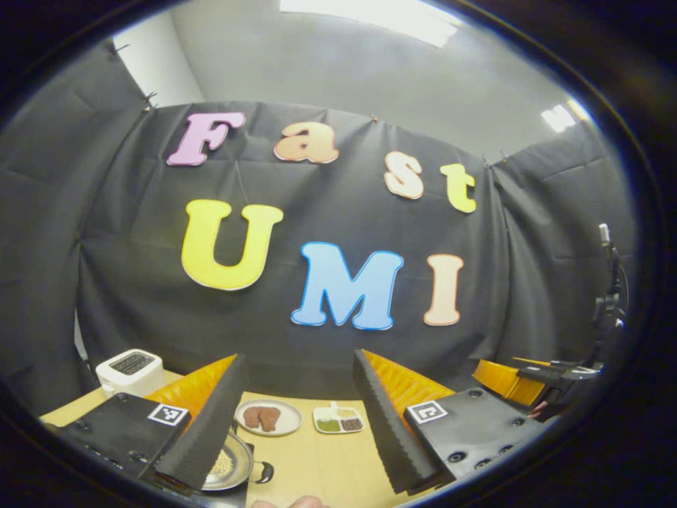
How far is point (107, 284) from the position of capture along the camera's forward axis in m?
0.49

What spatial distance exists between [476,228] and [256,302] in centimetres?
79.0

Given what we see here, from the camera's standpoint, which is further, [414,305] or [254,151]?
[414,305]

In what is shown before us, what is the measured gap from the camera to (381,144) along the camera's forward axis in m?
0.62

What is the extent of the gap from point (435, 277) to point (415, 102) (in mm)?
1566

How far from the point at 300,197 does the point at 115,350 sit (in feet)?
3.41

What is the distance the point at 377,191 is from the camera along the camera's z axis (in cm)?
63.2

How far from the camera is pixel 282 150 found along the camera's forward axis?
1.963 feet

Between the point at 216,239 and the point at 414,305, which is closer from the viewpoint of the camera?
the point at 216,239

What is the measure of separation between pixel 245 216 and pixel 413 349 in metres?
0.70

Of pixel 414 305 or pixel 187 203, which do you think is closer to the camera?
pixel 187 203

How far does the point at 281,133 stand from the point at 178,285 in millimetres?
622

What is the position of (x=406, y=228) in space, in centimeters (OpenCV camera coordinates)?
(20.8, -8.7, 65.9)

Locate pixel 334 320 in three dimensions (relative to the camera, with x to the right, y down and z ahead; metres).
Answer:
(-0.006, 0.218, 0.628)

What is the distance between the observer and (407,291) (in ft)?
2.15

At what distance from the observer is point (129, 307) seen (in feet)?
1.67

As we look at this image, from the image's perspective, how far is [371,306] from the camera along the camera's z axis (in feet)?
2.09

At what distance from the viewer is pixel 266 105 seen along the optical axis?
0.60 meters

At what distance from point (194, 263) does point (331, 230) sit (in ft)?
1.34

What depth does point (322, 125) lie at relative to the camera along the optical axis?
0.61 metres

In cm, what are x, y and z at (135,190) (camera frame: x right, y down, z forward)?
(-66.0, -25.5, 49.6)
